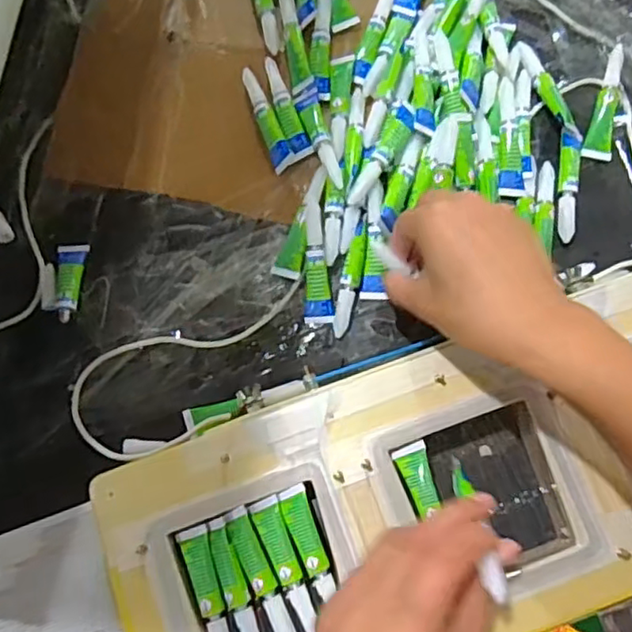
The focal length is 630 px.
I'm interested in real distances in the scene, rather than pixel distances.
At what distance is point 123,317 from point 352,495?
0.194m

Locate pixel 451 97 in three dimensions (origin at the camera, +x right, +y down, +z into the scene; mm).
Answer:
(93, -151, 433)

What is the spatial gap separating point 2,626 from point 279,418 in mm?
207

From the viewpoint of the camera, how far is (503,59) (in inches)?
17.34

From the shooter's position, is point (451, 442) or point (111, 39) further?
point (111, 39)

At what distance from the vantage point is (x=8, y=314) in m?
0.432

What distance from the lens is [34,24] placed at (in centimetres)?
48.6

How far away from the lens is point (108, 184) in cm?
45.3

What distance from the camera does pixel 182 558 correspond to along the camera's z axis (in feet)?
1.191

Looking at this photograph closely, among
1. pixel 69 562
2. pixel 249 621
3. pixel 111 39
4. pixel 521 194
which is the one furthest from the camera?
pixel 111 39

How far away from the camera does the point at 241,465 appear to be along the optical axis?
14.56 inches

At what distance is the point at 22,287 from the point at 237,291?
0.477ft

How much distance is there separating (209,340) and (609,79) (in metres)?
0.338

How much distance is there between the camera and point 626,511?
35.4 centimetres

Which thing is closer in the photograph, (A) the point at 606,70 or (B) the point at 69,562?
(B) the point at 69,562

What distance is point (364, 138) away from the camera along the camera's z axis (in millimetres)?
431

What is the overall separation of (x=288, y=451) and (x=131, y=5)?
0.353m

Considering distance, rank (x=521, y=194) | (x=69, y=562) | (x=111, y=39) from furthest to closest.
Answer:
(x=111, y=39), (x=521, y=194), (x=69, y=562)

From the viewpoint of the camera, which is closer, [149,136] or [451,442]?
[451,442]

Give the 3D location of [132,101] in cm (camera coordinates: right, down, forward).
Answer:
(-13.1, -15.4, 46.0)

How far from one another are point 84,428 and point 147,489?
71mm

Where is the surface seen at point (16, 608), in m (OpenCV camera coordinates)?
(-0.179, 0.175, 0.383)

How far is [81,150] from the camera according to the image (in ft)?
1.501
